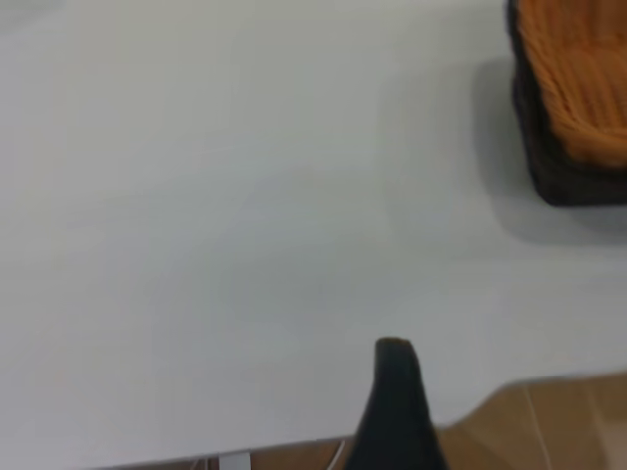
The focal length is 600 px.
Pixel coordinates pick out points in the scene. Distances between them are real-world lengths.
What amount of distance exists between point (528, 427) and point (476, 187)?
36.31 inches

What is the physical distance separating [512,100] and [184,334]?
0.37 meters

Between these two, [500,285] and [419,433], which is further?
[500,285]

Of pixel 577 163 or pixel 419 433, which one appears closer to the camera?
pixel 419 433

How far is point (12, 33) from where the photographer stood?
25.04 inches

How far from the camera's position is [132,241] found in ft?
1.73

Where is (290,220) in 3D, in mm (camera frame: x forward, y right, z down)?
(531, -26, -19)

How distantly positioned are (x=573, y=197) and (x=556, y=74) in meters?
0.11

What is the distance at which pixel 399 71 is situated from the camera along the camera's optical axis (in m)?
0.60

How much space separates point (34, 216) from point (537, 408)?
3.674 ft

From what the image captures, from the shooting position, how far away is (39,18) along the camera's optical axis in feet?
2.11

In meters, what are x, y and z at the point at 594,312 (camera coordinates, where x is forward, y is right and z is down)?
(0.487, 0.220, 0.057)

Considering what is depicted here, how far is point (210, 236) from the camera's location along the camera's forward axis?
0.53 metres

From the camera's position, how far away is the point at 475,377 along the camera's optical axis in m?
0.47

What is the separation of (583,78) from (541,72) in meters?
0.12

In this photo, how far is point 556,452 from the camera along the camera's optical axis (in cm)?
126.5

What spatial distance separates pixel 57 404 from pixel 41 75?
335 millimetres

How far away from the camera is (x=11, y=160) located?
567 mm

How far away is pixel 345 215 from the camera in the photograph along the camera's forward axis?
1.745ft

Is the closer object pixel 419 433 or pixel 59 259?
pixel 419 433

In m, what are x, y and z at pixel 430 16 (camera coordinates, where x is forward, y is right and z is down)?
(0.630, 0.115, -0.236)
